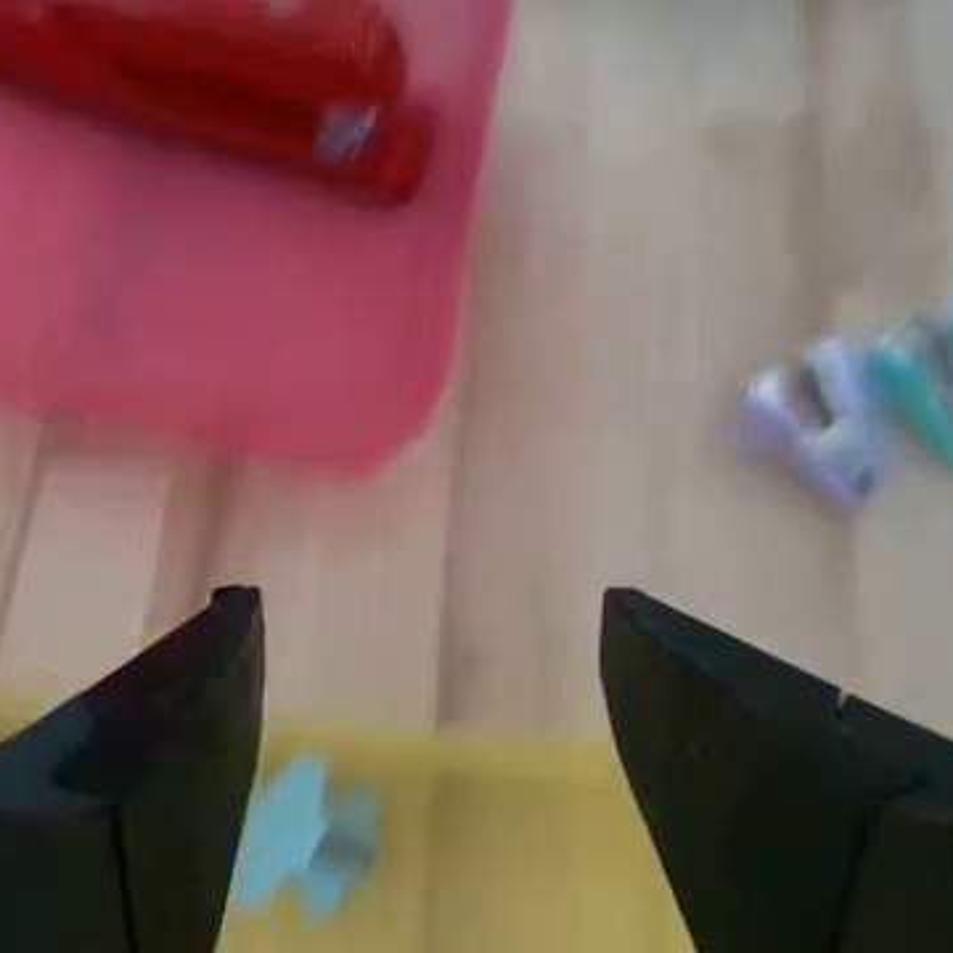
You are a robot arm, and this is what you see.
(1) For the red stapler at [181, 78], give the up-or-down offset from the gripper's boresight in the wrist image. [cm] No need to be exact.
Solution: up: 9 cm
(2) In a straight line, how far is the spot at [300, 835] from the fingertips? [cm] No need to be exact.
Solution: approx. 11 cm
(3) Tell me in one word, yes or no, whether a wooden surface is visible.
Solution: Yes
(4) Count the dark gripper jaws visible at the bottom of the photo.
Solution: Two jaws
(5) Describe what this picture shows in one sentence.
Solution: A blurry view past two dark gripper jaws shows a wooden surface with a pink tray holding a red object, a yellow area with a light blue item, and small purple and teal objects on the right.
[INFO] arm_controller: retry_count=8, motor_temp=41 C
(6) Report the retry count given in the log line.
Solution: The retry count is 8.
